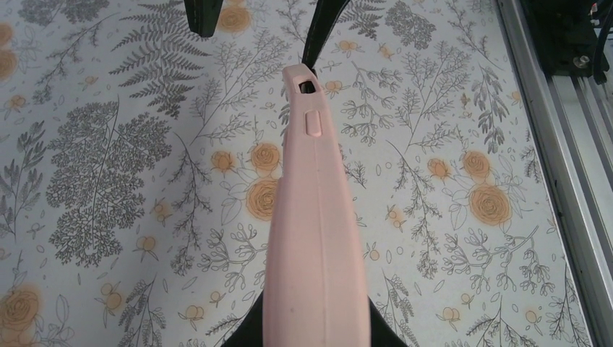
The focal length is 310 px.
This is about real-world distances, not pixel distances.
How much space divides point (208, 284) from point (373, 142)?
0.635 feet

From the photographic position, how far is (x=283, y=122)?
30.5cm

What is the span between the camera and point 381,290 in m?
0.254

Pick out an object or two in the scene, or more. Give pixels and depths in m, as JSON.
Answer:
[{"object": "case", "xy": [316, 217], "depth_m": 0.057}, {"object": "metal rail", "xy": [570, 180], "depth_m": 0.300}]

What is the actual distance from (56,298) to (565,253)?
0.424 metres

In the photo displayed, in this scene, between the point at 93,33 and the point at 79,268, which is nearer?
the point at 79,268

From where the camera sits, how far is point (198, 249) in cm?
25.6

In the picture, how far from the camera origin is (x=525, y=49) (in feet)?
1.179

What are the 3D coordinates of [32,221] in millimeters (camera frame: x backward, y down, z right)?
(-255, 40, -227)

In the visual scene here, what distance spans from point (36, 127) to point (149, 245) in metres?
0.161

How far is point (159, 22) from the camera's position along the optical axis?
0.340 meters

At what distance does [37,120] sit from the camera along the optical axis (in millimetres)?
289

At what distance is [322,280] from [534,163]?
339mm

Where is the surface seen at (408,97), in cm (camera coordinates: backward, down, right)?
(-32.6, -7.8, 10.5)

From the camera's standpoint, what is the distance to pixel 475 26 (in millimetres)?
371

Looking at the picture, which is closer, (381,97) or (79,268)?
(79,268)

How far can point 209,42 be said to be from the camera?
1.100ft

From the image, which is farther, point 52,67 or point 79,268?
point 52,67
